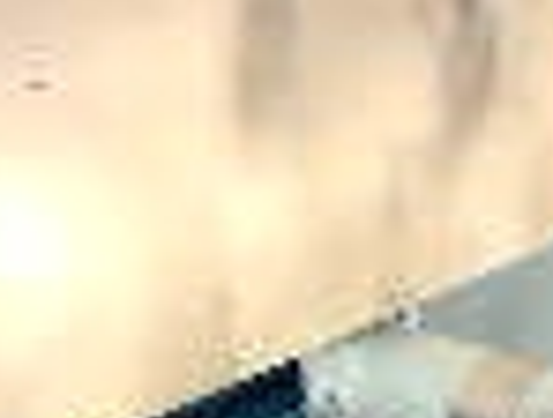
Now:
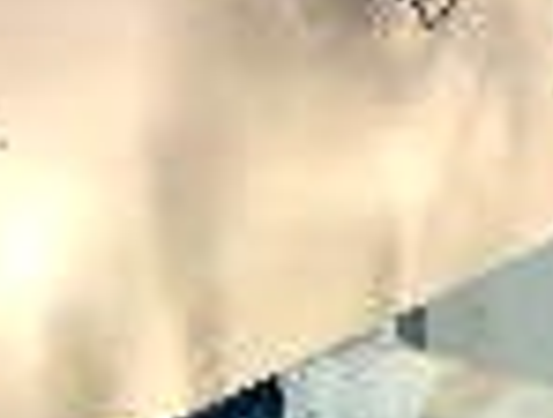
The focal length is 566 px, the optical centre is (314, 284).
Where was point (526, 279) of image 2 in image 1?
[530, 277]
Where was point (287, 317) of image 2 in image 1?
[300, 300]
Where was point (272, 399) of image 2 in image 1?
[289, 385]
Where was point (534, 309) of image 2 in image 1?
[537, 307]
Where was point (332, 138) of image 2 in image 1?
[350, 115]
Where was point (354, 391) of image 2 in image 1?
[379, 378]
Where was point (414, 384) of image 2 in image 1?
[444, 371]
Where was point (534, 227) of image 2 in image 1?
[546, 219]
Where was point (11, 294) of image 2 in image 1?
[11, 265]
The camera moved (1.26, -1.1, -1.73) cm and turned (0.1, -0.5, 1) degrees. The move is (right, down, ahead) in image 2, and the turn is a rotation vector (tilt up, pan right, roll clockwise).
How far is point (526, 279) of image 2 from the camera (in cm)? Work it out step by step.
Match in image 1: (530, 277)
Lens distortion: too large to triangulate
Depth by eye ≈ 125.5 cm
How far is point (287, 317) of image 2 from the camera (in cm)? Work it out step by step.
Match in image 1: (300, 300)
Lens distortion: small
Without the rotation = (300, 300) rotated by (-0.1, 0.5, -1) degrees = (305, 301)
Parallax in x = 305 - 287 = 18 px
Pixels from centre = 305 - 314 = -9 px
Depth = (focal length · move right - pixels from centre · move ahead) / parallax = (566 · 1.26 - (-9) · (-1.73)) / 18 = (713.16 - 15.57) / 18 = 697.59 / 18 = 38.8 cm
